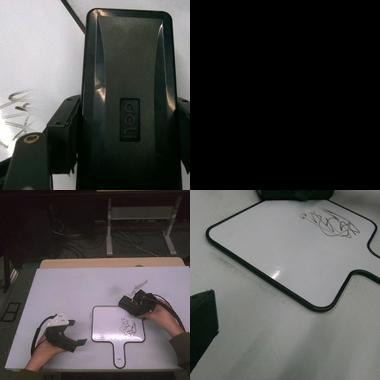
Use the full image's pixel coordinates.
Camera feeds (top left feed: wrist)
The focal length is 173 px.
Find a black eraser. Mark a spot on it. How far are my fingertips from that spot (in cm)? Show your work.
Where the fingertips would meet: pixel (121, 105), depth ≈ 11.2 cm
Black eraser: pixel (128, 98), depth ≈ 7.8 cm
Forward = object depth - fingertip depth = 7.8 - 11.2 = -3.4 cm
Right of the fingertips ≈ 0.1 cm
Down from the fingertips ≈ -0.5 cm
Total distance = √(forward² + right² + down²) = √((-3.4)² + 0.1² + (-0.5)²) = 3.4 cm
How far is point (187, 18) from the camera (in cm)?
13.9
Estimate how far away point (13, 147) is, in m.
0.10
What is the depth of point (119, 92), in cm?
7.9
